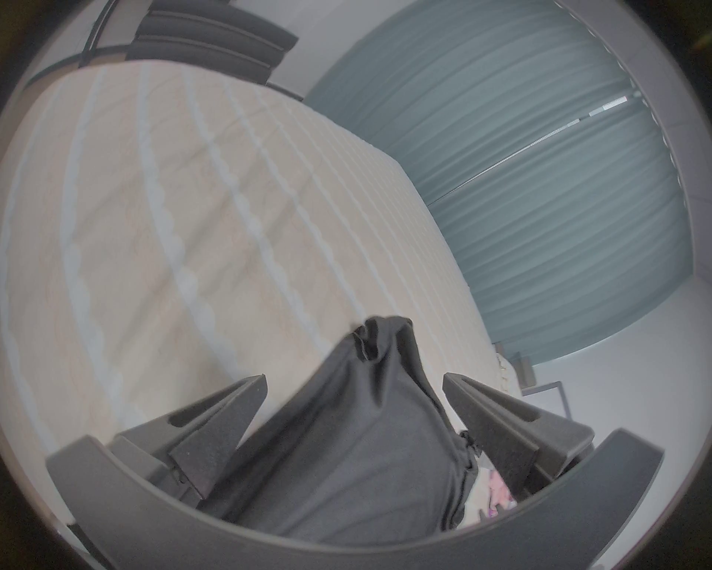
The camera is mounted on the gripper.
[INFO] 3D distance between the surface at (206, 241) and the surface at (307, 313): 10.9 cm
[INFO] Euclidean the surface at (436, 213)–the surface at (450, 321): 109.1 cm
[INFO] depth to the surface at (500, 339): 139.1 cm
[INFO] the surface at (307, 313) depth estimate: 17.8 cm
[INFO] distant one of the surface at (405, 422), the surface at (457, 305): the surface at (457, 305)
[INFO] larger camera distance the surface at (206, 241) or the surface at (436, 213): the surface at (436, 213)
